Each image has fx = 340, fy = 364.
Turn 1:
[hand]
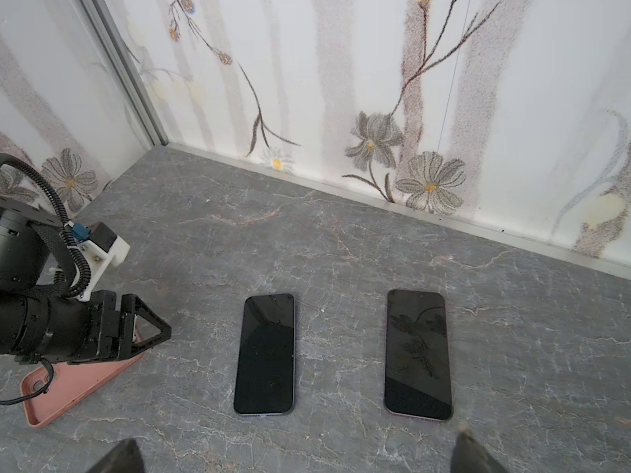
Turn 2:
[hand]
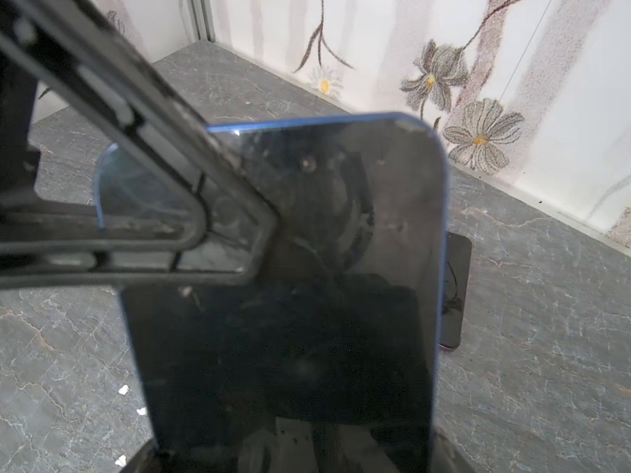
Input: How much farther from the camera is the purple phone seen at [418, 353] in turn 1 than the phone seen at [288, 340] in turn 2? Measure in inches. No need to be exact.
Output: 12
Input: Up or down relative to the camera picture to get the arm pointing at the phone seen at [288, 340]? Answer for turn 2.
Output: up
